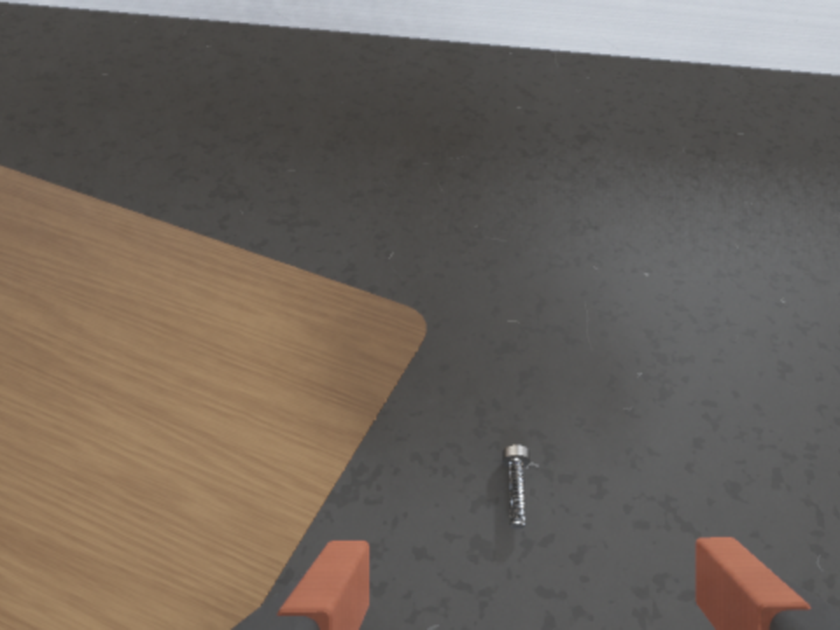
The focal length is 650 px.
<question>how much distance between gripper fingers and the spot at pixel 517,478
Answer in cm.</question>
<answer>Estimated at 7.1 centimeters.</answer>
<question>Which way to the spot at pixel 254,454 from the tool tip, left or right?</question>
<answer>Left, no doubt.</answer>
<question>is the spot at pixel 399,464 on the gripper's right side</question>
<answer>No</answer>
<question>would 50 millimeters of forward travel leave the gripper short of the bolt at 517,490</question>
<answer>Yes</answer>
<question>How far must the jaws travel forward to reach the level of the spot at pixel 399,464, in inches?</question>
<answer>Close to 3.1 inches.</answer>
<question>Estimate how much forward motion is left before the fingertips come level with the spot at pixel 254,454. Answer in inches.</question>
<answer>Estimated 3.0 inches.</answer>
